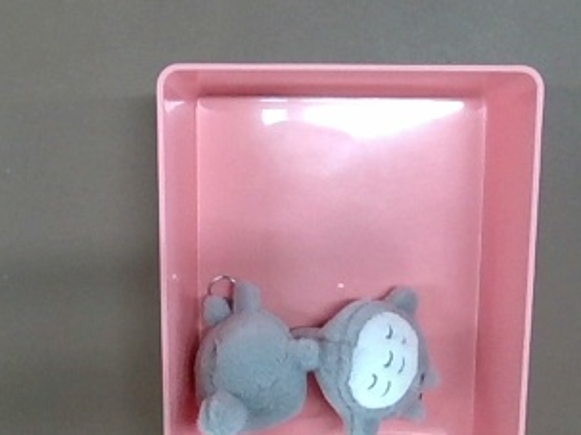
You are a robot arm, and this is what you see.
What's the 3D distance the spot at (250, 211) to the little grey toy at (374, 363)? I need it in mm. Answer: 150
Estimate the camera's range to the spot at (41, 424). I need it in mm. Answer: 590
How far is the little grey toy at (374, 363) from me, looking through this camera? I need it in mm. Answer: 509
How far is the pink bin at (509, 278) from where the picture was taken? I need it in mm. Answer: 511
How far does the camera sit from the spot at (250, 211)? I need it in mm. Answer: 570
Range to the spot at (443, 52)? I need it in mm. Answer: 552
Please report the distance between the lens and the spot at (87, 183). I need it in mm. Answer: 568
